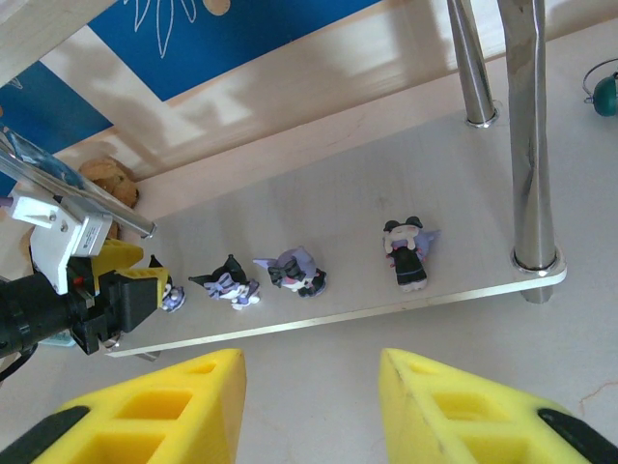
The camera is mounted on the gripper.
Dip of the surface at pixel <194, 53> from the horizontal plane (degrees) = 89
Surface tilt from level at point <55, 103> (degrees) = 90
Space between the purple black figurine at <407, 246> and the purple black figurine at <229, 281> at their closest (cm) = 13.9
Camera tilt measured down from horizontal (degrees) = 46
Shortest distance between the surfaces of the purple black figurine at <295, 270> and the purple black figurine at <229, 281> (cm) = 3.0
